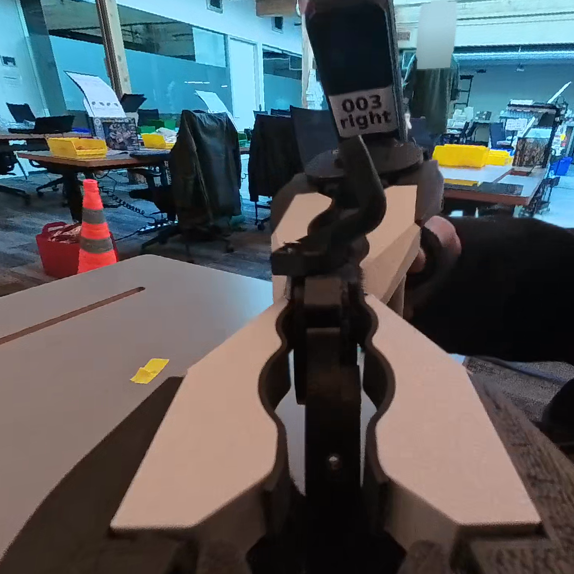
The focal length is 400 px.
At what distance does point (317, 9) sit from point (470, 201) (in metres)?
1.51

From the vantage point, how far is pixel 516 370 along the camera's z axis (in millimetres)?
1703

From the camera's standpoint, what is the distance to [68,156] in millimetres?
2782

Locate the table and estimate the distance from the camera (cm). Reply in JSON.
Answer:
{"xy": [8, 373], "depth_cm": 53.6}

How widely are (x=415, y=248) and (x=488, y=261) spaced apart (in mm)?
144

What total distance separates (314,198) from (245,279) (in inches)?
24.14

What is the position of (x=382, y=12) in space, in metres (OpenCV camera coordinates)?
(0.048, -0.134, 0.212)

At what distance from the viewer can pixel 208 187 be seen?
2.95 metres

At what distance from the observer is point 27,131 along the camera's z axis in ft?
13.99

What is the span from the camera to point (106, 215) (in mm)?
4637

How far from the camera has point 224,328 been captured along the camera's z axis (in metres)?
0.64

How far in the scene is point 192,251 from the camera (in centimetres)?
337.8

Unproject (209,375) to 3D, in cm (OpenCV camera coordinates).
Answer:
(-1.8, 2.1, 9.5)

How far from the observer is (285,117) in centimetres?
340.7
